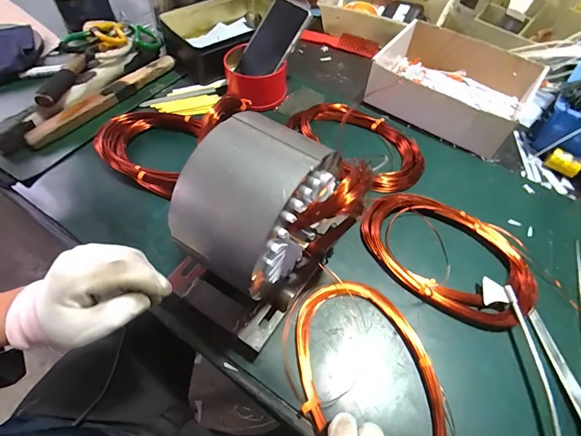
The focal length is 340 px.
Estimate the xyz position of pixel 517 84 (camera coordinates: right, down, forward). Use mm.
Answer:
(409, -240, 622)

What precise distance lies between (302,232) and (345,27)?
586 mm

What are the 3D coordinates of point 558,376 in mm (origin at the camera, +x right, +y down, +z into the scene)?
(287, 170, 368)

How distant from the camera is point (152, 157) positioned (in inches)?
22.45

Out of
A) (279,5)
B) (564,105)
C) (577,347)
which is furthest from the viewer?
(279,5)

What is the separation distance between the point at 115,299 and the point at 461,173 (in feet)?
1.656

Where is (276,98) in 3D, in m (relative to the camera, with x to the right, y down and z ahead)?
(-0.025, -0.207, 0.595)

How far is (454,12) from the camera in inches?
27.74

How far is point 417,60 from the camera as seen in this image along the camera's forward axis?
0.685 meters

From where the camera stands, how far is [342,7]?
731mm

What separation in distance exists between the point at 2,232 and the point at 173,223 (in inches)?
68.50

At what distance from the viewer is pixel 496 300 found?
16.04 inches

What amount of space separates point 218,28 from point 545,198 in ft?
2.236

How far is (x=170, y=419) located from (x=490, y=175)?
58.4 centimetres

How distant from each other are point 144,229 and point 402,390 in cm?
37.2

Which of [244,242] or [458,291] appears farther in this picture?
[458,291]

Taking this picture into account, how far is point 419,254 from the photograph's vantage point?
0.456m

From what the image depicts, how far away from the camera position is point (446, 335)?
0.398 metres

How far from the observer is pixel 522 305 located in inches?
15.75

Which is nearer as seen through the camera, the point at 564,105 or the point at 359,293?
the point at 359,293

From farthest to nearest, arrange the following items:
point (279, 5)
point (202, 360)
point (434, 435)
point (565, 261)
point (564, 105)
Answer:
1. point (202, 360)
2. point (279, 5)
3. point (564, 105)
4. point (565, 261)
5. point (434, 435)

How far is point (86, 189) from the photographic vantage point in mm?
502

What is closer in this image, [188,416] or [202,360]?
[188,416]
